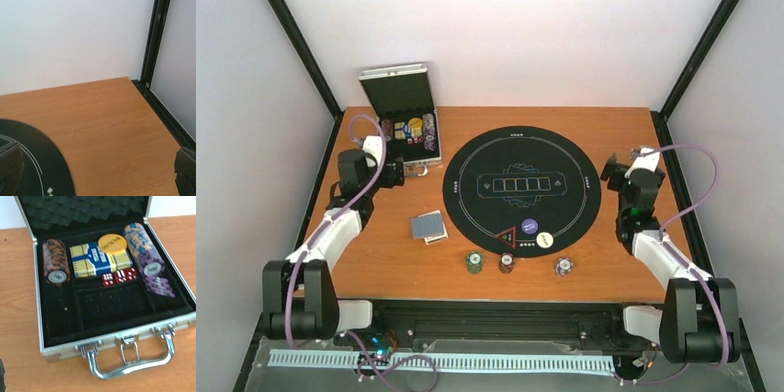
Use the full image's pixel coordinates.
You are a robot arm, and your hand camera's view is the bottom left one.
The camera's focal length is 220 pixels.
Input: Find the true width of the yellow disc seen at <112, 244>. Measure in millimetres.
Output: Maybe 47 millimeters.
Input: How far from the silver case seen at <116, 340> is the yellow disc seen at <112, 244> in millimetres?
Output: The distance is about 169 millimeters.
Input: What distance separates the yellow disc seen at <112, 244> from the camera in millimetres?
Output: Looks like 363 millimeters.
